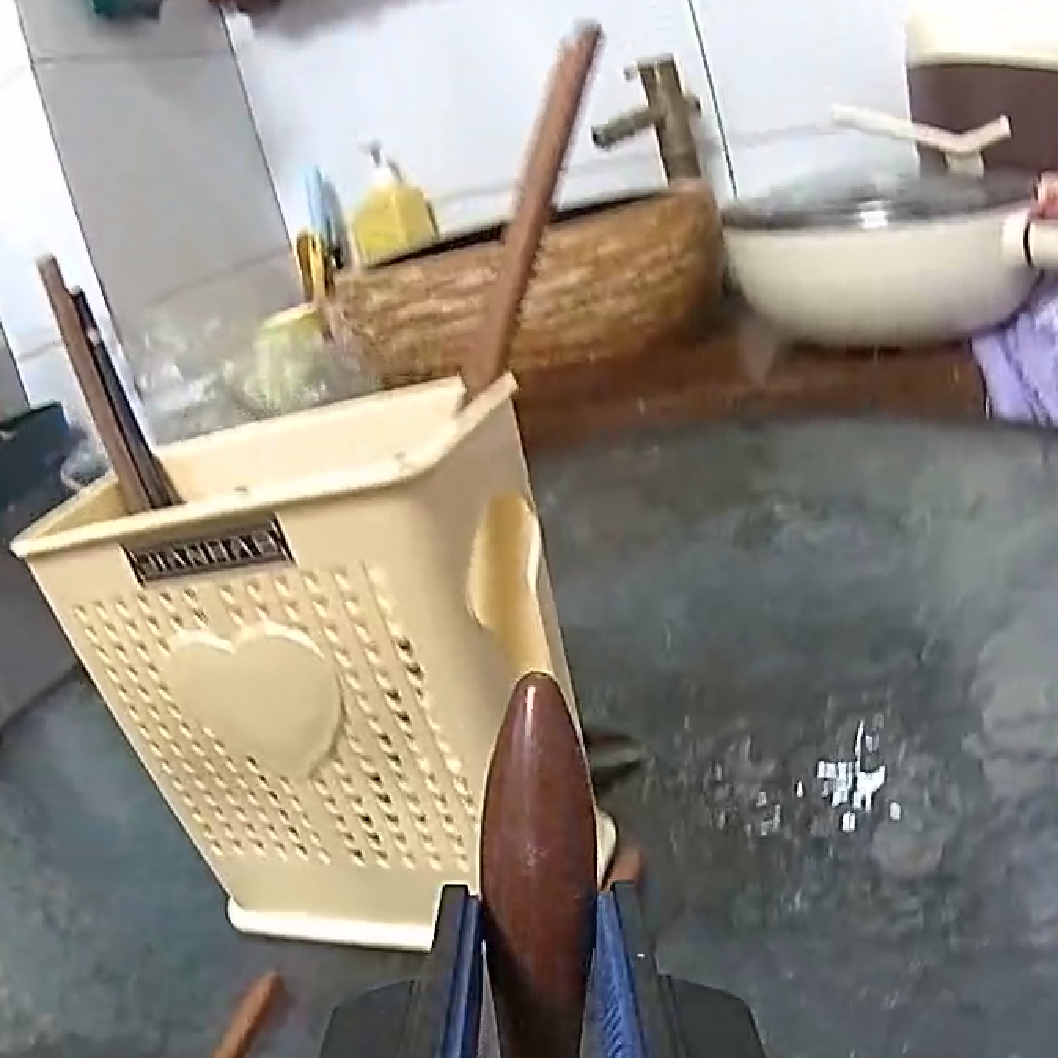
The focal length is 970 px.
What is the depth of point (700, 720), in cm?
37.2
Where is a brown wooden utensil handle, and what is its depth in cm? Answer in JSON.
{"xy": [536, 807], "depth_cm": 12.2}
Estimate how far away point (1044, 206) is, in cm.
63.9
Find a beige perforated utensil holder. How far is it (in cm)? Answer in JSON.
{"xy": [310, 643], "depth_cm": 23.8}
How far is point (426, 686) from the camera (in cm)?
23.6
